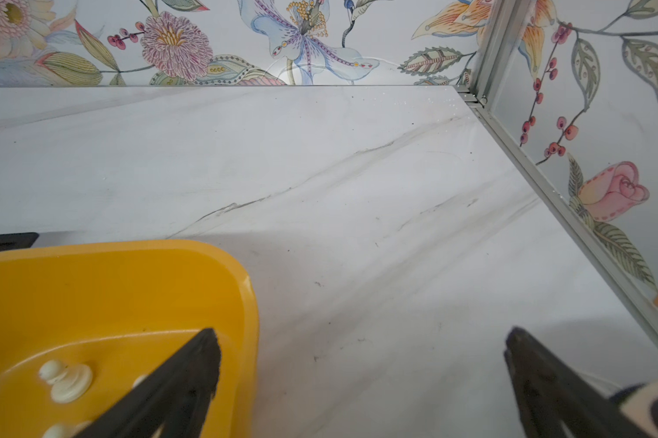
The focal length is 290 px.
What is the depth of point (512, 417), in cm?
15.7
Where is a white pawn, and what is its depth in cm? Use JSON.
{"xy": [70, 381], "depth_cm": 14.7}
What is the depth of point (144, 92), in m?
0.377
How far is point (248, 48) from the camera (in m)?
0.432
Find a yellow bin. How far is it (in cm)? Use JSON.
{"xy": [105, 306], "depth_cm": 15.7}
